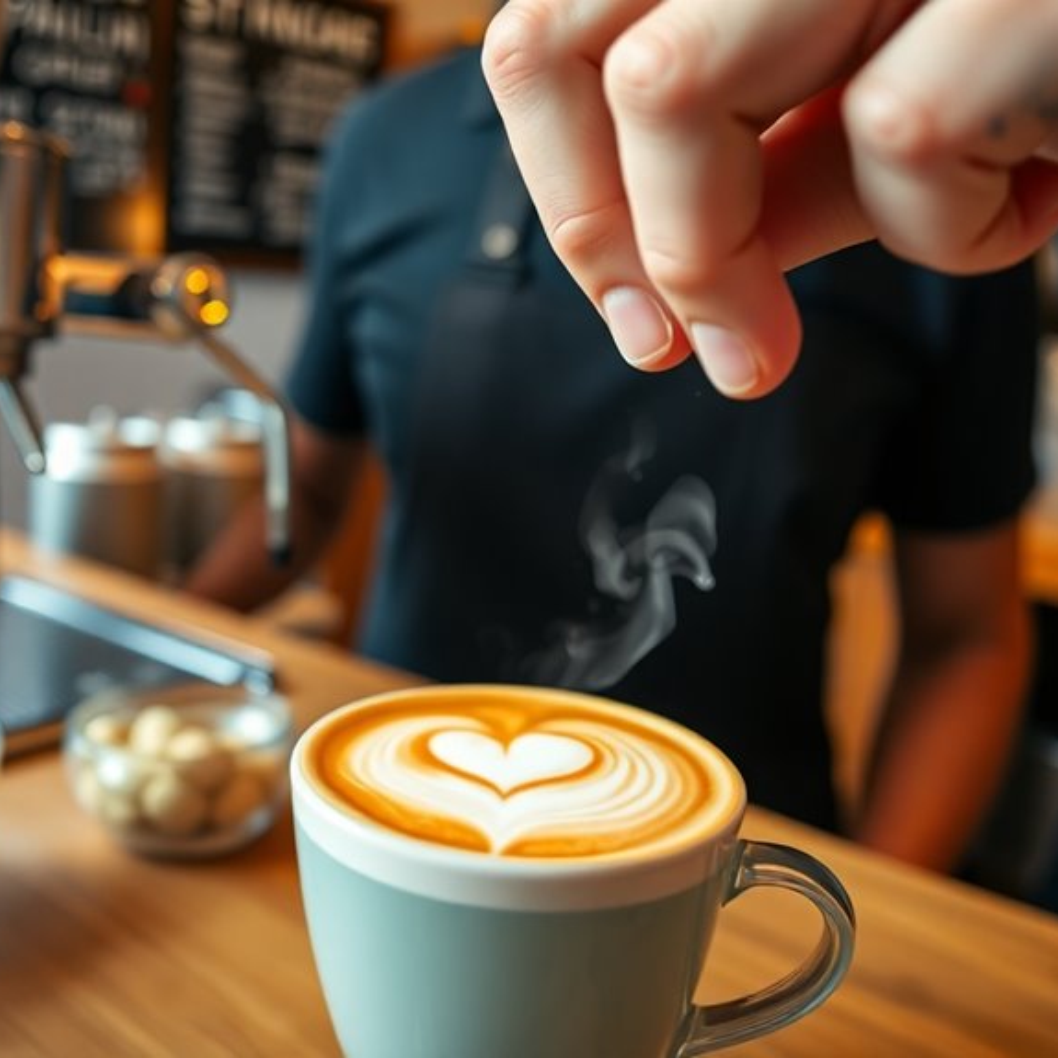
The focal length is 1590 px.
Question: Give your best guess for how wide the small glass dish at pixel (181, 766) is. Answer in centimeters.
Answer: Around 5.7 cm across.

Question: Roughly how far is the small glass dish at pixel (181, 766) from the metal canister at pixel (205, 481) in the actual scene, in centimeters?
Answer: Roughly 48.8 cm.

Question: What's the depth of the small glass dish at pixel (181, 766) in this frame, in centimeters?
Answer: Somewhere near 40.3 cm.

